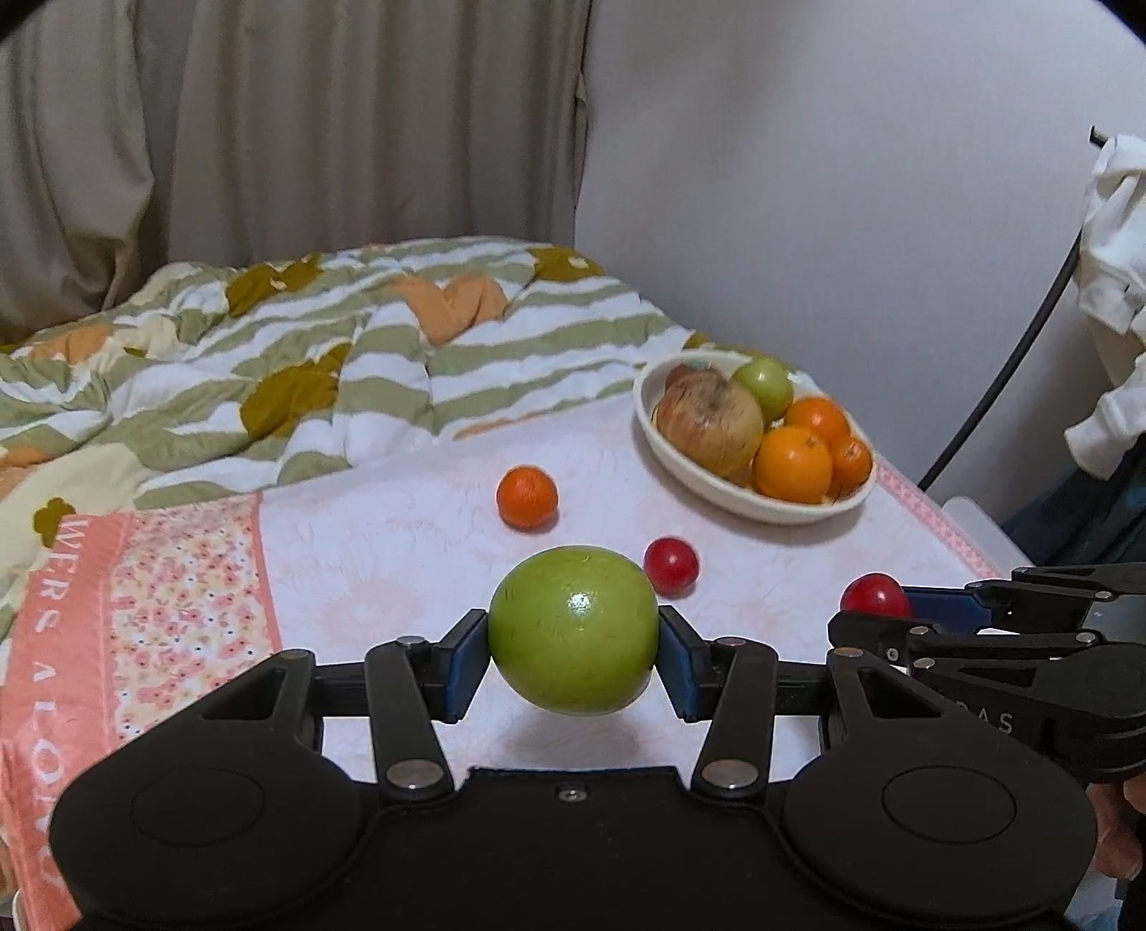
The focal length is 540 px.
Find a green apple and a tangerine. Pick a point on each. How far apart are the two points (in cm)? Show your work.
Green apple: at (574, 621), depth ≈ 13.0 cm
Tangerine: at (527, 493), depth ≈ 30.6 cm
Difference in the image plane ≈ 4.3 cm
Depth difference = 30.6 - 13.0 = 17.6 cm
Total distance = √(difference in the image plane² + depth difference²) = √(4.3² + 17.6²) = 18.1 cm
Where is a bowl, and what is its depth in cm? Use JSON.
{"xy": [742, 502], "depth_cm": 32.1}
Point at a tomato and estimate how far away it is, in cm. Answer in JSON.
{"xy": [873, 593], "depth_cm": 18.8}
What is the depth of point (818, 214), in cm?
78.2
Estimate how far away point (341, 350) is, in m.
0.741
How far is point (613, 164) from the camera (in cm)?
114.6
